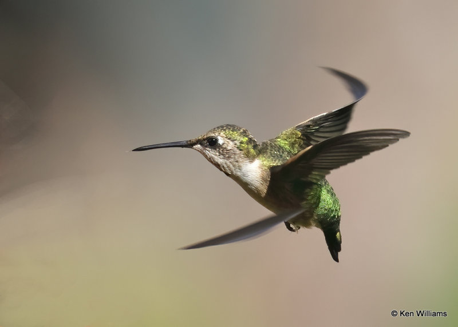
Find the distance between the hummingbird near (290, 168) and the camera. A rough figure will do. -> Approximately 18 cm.
